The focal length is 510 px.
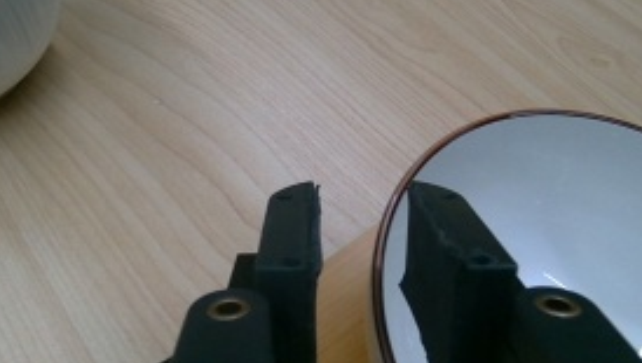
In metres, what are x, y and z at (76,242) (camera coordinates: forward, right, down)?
(0.187, -0.091, 0.023)

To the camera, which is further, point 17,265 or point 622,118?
point 622,118

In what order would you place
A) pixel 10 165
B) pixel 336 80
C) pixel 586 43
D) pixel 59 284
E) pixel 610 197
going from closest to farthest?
pixel 610 197 → pixel 59 284 → pixel 10 165 → pixel 336 80 → pixel 586 43

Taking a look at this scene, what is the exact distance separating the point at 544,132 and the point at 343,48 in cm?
12.4

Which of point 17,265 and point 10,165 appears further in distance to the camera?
point 10,165

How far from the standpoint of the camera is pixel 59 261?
183 millimetres

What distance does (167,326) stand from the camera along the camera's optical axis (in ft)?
0.57

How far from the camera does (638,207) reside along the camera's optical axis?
15.0cm

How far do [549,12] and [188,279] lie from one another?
0.742ft

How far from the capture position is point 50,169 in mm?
202

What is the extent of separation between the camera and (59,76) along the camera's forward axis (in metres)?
0.23

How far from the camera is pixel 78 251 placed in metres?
0.18

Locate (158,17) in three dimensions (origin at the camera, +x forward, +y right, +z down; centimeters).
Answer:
(24.9, -8.0, -8.0)

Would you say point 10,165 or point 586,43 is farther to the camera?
point 586,43

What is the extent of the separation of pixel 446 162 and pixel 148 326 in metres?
0.12

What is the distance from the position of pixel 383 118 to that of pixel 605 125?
9.9 cm

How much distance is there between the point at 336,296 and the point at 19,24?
0.15m

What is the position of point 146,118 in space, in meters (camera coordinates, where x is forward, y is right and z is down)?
(0.217, -0.075, -0.027)

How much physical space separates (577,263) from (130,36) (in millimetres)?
213

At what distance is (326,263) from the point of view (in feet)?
0.61

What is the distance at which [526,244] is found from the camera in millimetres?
165

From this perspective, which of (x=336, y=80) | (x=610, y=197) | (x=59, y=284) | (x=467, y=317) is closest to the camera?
(x=467, y=317)

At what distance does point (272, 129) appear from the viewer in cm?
21.9
